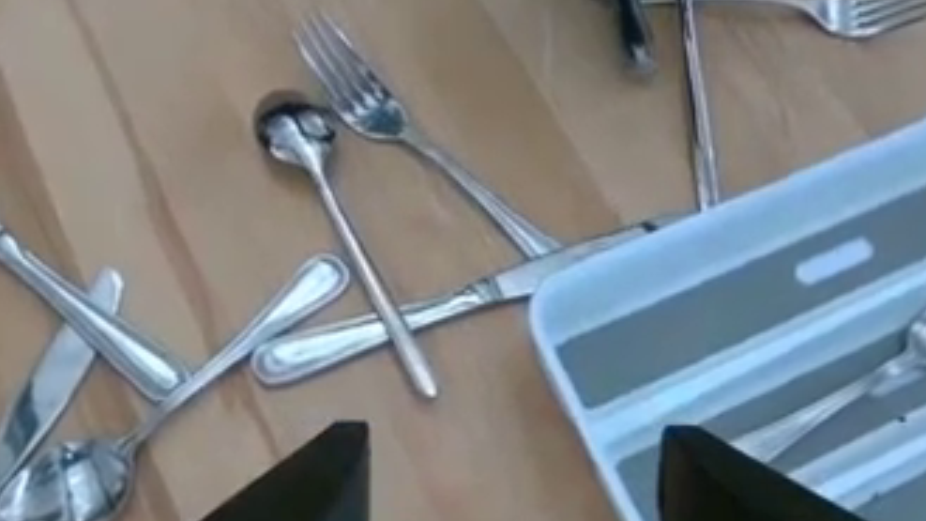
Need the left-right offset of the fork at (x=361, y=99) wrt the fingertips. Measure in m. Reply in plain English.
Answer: Lining my fingers up with the fork at (x=361, y=99) takes a sideways move of 0.045 meters left.
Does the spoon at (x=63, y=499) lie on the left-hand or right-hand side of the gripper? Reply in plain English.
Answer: The side of the gripper that the spoon at (x=63, y=499) is on is the left.
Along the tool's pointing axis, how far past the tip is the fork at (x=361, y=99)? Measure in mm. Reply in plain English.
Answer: For the fingertips to be even with the fork at (x=361, y=99), the arm must advance 350 millimeters.
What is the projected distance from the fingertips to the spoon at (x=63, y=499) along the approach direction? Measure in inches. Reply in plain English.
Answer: Moving straight along its axis, the tool tip reaches the level of the spoon at (x=63, y=499) after 7.9 inches.
